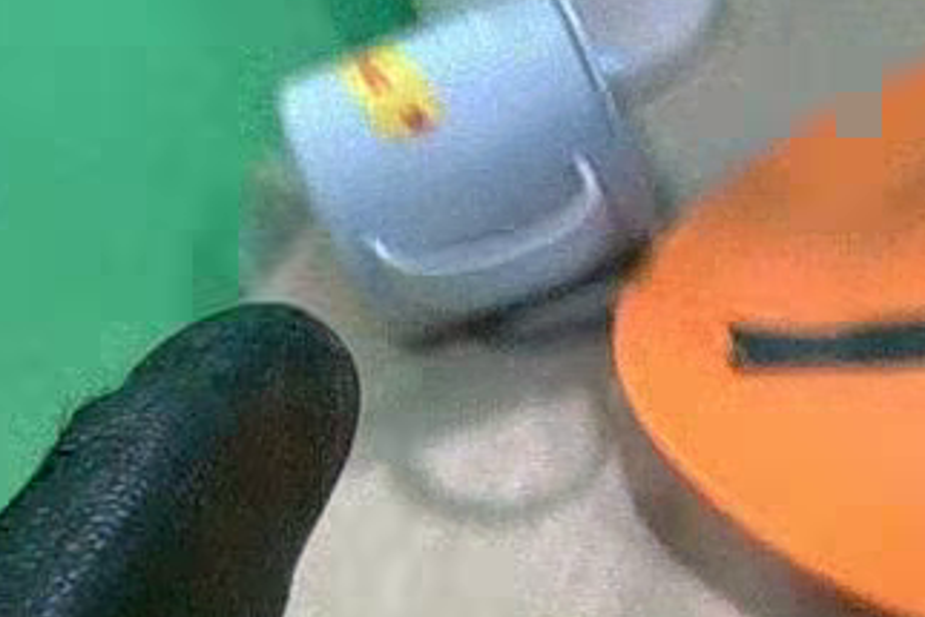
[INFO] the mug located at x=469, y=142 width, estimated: 8.3 cm
